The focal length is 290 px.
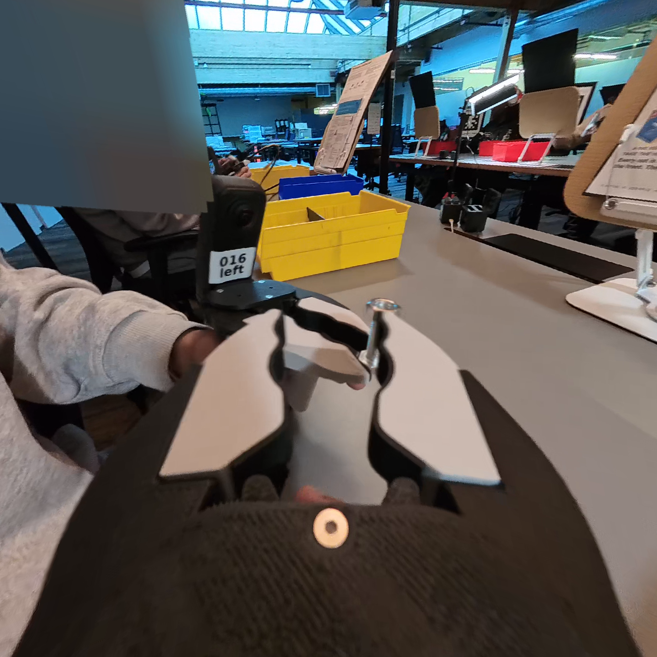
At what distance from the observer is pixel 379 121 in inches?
146.06

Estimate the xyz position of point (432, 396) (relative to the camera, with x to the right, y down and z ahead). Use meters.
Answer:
(0.030, 0.020, 0.083)

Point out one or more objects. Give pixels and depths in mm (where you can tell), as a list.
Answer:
- bolt [375, 332]
- blue bin [320, 185]: 957 mm

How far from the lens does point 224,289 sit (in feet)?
0.78

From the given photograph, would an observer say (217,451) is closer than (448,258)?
Yes

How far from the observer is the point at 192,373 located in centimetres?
9.0

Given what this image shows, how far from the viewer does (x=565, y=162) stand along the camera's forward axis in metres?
1.73

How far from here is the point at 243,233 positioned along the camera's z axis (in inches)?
8.91

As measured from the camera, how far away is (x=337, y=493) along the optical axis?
21.7cm

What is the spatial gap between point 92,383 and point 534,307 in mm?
552

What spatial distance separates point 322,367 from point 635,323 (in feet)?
1.46

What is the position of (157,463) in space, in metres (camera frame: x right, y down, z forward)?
(-0.038, 0.030, 0.065)

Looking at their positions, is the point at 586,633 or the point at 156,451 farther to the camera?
the point at 156,451

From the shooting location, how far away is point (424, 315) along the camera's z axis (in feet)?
1.36

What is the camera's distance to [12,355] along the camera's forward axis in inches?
10.41

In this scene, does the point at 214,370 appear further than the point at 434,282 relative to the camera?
No

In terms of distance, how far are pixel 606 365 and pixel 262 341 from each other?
0.39 m

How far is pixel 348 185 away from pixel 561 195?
1635 mm
